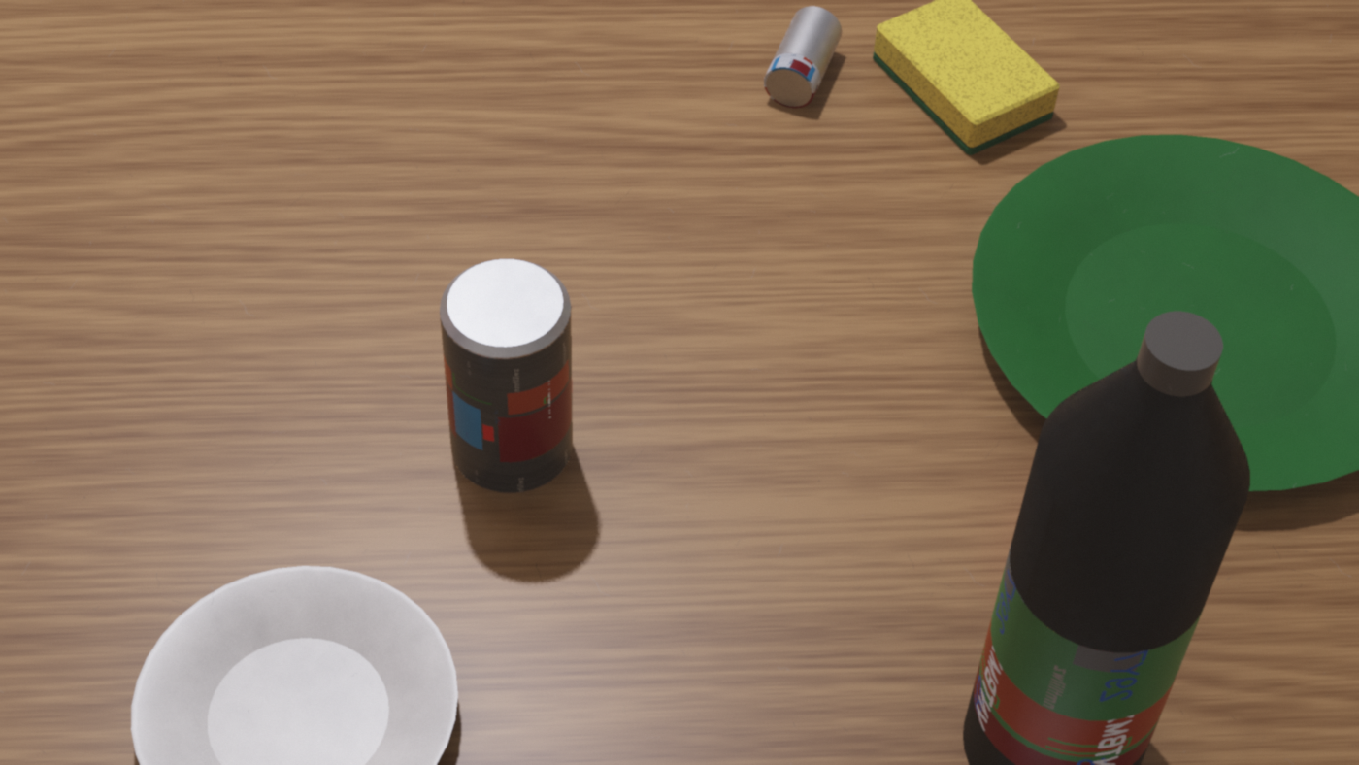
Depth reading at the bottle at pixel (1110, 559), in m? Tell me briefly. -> Roughly 0.88 m from the viewpoint.
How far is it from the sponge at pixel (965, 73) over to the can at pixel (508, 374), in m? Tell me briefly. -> Best guess: 0.41 m.
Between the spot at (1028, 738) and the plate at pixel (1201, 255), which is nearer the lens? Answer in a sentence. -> The spot at (1028, 738) is closest.
